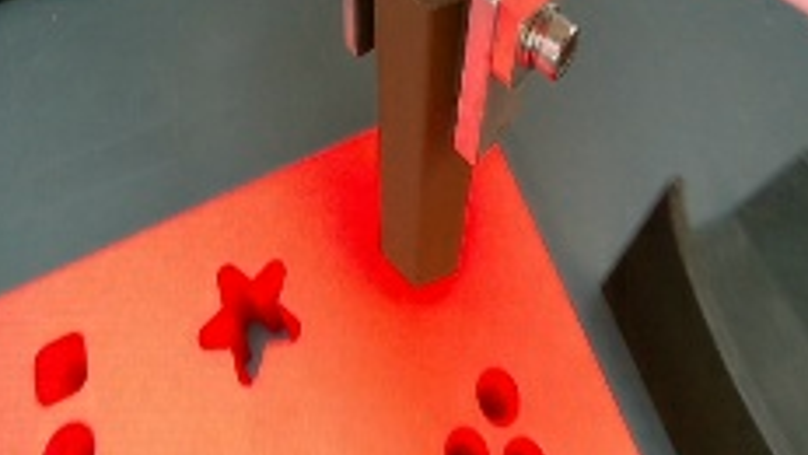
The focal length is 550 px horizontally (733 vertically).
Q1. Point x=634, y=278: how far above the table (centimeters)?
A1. 2.9 centimeters.

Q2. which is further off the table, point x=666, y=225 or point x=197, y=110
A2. Point x=666, y=225.

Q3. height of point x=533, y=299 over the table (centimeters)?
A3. 4.9 centimeters.

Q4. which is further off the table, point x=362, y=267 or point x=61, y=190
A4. Point x=362, y=267.

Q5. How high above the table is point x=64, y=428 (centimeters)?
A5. 4.8 centimeters.

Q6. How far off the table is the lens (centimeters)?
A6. 24.7 centimeters.

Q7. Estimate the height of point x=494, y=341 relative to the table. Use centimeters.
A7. 4.9 centimeters.

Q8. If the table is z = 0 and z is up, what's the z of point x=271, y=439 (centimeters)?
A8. 4.9 centimeters.

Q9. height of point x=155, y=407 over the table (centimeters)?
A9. 4.9 centimeters.

